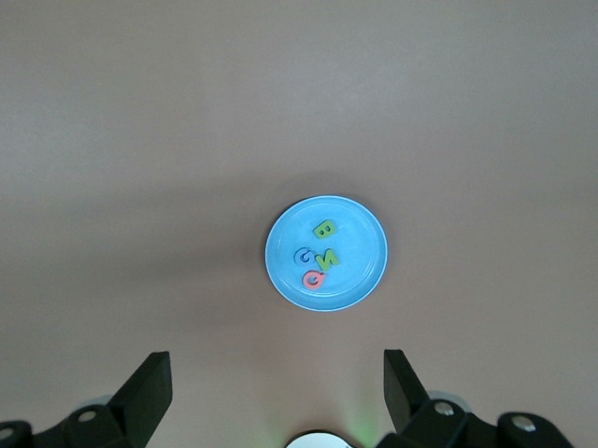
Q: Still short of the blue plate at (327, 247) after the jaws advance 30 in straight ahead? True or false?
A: false
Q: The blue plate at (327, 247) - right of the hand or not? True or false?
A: true
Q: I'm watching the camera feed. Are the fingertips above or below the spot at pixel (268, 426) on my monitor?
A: above
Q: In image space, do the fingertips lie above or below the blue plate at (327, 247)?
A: below
